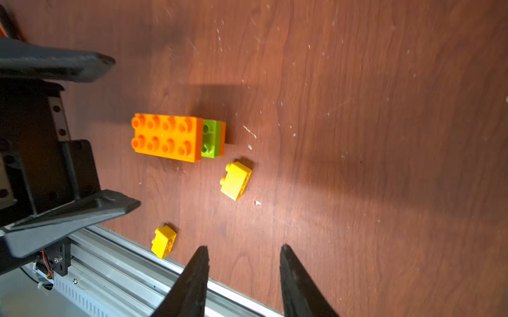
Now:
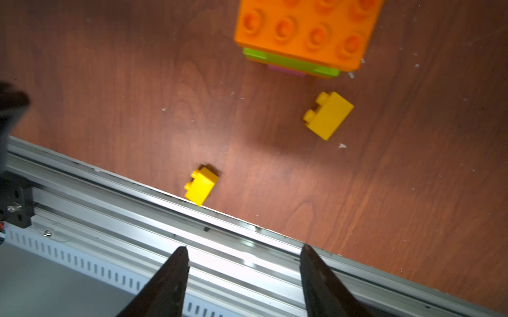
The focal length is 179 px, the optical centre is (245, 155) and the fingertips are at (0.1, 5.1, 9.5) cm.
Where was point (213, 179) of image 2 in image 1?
[167, 235]
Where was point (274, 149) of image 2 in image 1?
[210, 209]
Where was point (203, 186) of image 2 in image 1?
[161, 241]
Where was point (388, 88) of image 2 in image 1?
[278, 154]
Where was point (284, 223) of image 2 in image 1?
[229, 276]
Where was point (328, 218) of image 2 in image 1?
[263, 271]
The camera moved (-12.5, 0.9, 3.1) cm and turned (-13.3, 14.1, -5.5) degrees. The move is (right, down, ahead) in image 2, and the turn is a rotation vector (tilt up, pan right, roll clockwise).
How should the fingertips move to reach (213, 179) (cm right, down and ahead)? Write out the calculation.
Same point in image 1: (167, 235)
Lens distortion: small
Corrected for the turn = (167, 235) rotated by (13.3, -14.1, 5.5) degrees = (109, 187)
Shift in x = 109 - 213 = -104 px
Pixels from centre = 109 - 245 = -136 px
Depth = (focal length × move right - pixels from centre × move ahead) / shift = (179 × (-12.5) - (-136) × 3.1) / (-104) = (-2237.5 - (-421.6)) / (-104) = -1815.9 / (-104) = 17.5 cm
Right of the camera ≈ -3.2 cm
Down from the camera ≈ 2.2 cm
Offset = (right, down, depth) - fingertips = (-3.2, 2.2, 17.5) - (0.1, 5.1, 9.5) = (-3.3, -2.9, 8.0) cm
Between the fingers? no
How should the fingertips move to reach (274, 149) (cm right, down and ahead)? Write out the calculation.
Same point in image 1: (210, 209)
Lens distortion: small
Corrected for the turn = (210, 209) rotated by (13.3, -14.1, 5.5) degrees = (160, 163)
Shift in x = 160 - 274 = -114 px
Pixels from centre = 160 - 245 = -85 px
Depth = (focal length × move right - pixels from centre × move ahead) / shift = (179 × (-12.5) - (-85) × 3.1) / (-114) = (-2237.5 - (-263.5)) / (-114) = -1974 / (-114) = 17.3 cm
Right of the camera = (x - centre x) × depth / focal length = (274 - 245) × 17.3 / 179 = 2.8 cm
Down from the camera = (y - centre y) × depth / focal length = (149 - 155) × 17.3 / 179 = -0.6 cm
Offset = (right, down, depth) - fingertips = (2.8, -0.6, 17.3) - (0.1, 5.1, 9.5) = (2.7, -5.7, 7.8) cm
Between the fingers? no
